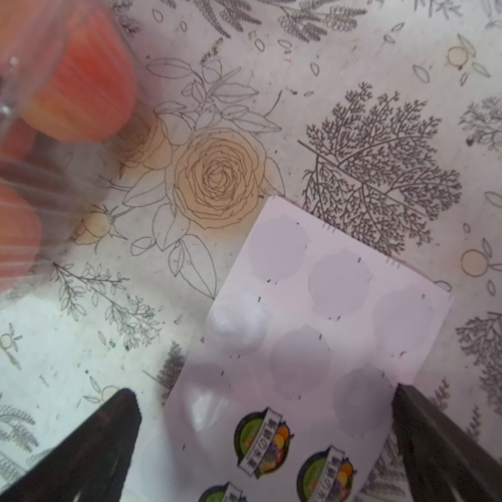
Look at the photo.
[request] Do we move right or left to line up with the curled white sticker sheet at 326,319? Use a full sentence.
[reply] To center on the curled white sticker sheet at 326,319, the arm must translate right.
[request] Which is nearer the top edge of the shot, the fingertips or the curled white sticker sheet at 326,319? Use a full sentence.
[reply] The curled white sticker sheet at 326,319 is closer to the top edge than the fingertips.
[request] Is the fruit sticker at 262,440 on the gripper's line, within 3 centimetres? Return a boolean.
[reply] true
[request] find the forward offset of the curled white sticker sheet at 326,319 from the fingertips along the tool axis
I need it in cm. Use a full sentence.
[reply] Along the tool axis, the curled white sticker sheet at 326,319 sits beyond the tool tip by 1.9 centimetres.
